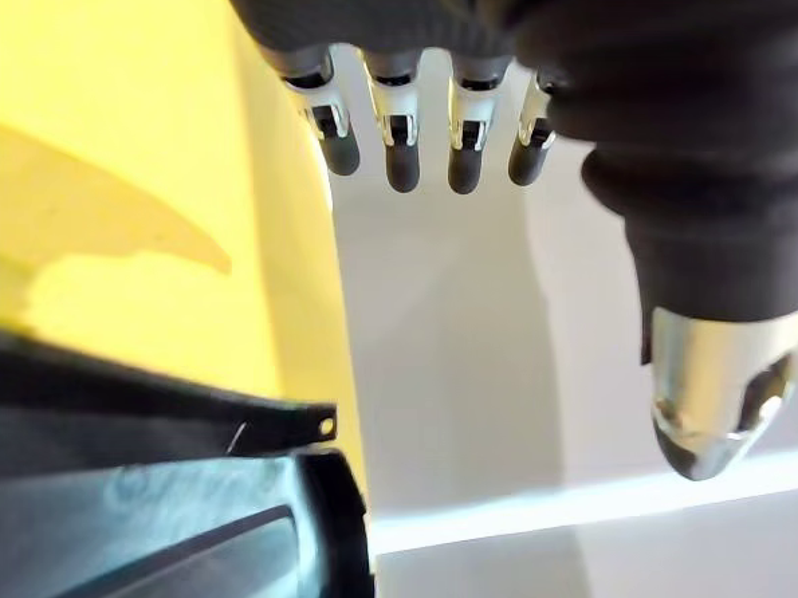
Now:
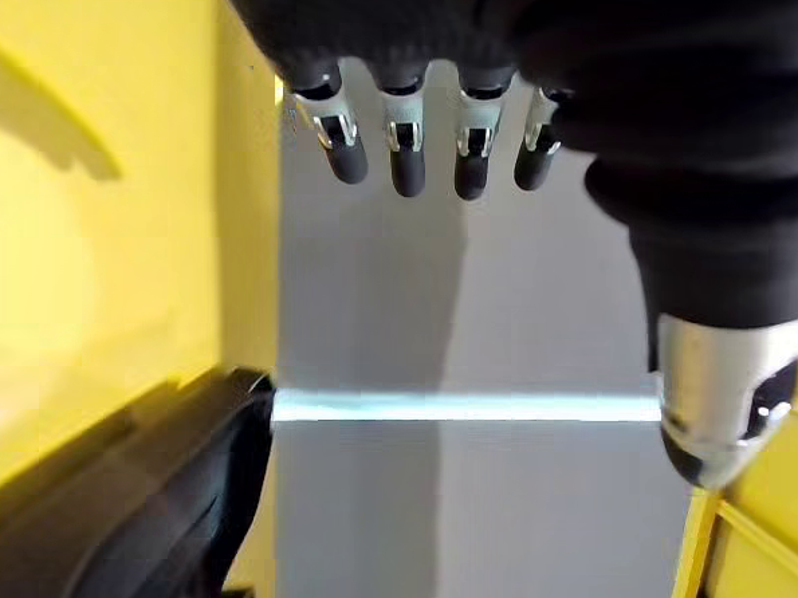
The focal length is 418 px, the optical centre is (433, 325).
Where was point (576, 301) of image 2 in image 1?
hidden
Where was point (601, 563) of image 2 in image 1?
out of view
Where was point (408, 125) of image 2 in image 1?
on the gripper
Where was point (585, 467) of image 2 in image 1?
[796, 558]
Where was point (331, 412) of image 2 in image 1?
[440, 534]
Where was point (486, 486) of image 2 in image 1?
out of view
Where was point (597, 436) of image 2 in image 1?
[797, 510]
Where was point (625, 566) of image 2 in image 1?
out of view
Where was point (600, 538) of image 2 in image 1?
out of view
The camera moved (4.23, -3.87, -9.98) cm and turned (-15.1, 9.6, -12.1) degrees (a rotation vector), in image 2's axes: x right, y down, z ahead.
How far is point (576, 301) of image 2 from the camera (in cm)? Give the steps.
In image 1: hidden, so can't triangulate
Depth by eye ≈ 84.8 cm
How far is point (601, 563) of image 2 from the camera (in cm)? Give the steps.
In image 1: out of view, so can't triangulate
Depth by eye ≈ 93.1 cm
